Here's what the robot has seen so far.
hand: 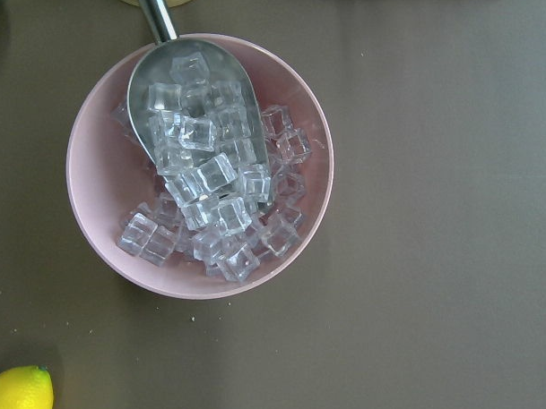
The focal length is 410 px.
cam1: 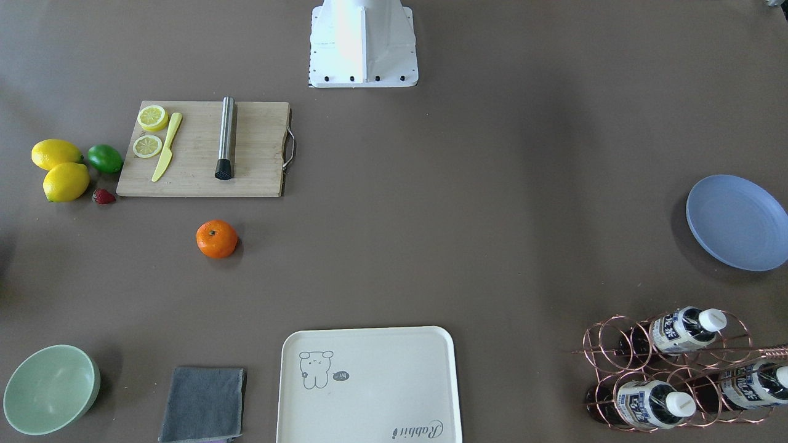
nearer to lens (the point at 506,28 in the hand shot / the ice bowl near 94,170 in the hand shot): ice bowl near 94,170 in the hand shot
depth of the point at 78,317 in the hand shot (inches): 16
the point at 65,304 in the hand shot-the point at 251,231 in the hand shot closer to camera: point at 251,231 in the hand shot
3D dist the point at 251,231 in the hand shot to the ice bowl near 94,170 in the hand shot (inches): 5
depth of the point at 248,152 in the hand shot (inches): 12
